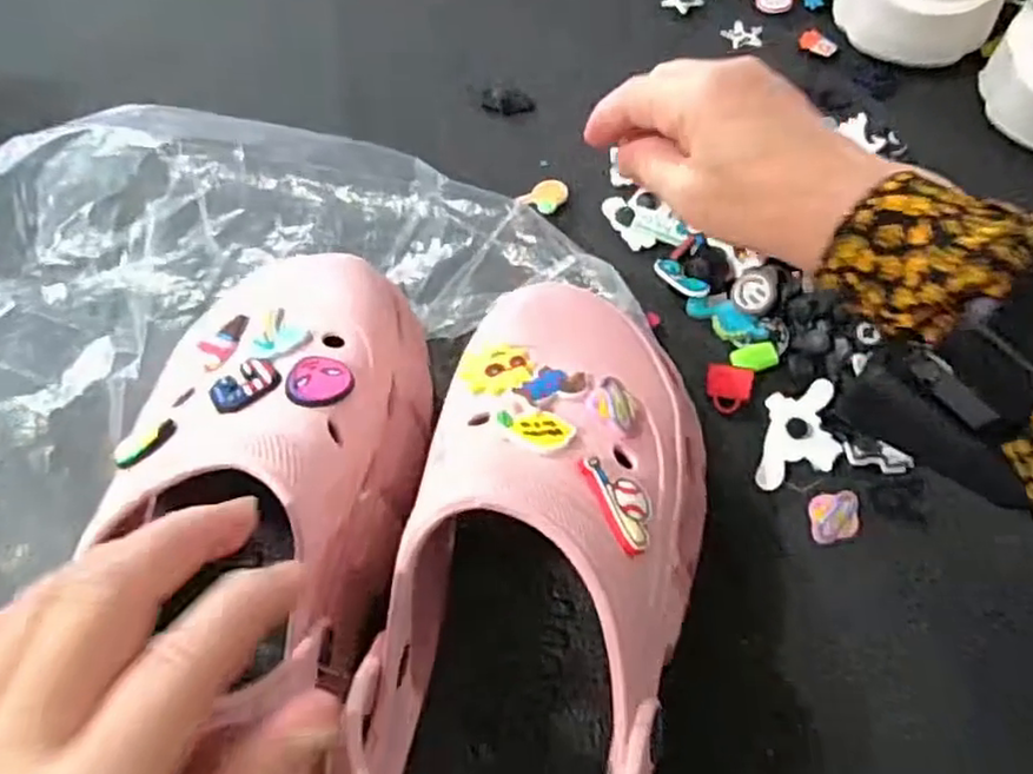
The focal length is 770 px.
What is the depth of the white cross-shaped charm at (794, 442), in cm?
36.7
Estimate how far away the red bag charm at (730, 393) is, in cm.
38.6
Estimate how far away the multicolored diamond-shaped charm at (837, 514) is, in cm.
35.3
